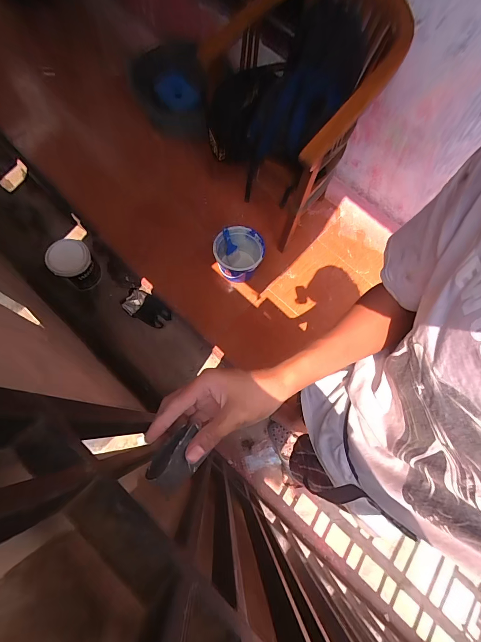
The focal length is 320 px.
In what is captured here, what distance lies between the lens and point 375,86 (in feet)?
3.639

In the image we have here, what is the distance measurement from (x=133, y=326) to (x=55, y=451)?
1.392 meters

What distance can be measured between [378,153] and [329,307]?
79.5cm

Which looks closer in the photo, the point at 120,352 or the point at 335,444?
the point at 335,444

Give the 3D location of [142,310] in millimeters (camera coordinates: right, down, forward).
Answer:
(-497, -54, 1648)

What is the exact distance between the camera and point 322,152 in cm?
124.0

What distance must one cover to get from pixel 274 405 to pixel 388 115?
160.1 cm

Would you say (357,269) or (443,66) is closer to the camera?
(443,66)

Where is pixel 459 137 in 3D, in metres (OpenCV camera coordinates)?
(0.886, -0.743, 1.303)

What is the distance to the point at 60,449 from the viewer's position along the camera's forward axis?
0.881ft

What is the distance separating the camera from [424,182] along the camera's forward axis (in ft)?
5.203

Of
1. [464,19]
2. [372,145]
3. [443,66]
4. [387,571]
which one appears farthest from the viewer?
[372,145]

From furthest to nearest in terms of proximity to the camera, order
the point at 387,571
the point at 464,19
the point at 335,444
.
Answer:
the point at 387,571 > the point at 464,19 > the point at 335,444

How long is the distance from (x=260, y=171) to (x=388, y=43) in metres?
0.578

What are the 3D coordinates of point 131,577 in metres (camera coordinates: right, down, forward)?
(-0.083, 0.195, 0.244)

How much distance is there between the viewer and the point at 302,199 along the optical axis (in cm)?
137.9

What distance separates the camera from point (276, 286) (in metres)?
1.646

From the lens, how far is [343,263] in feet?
5.688

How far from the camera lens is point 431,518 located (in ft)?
0.946

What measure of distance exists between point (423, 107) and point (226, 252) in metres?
1.027

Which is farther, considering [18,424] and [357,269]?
[357,269]

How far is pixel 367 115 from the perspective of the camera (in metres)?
1.439

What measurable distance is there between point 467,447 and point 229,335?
1349 mm
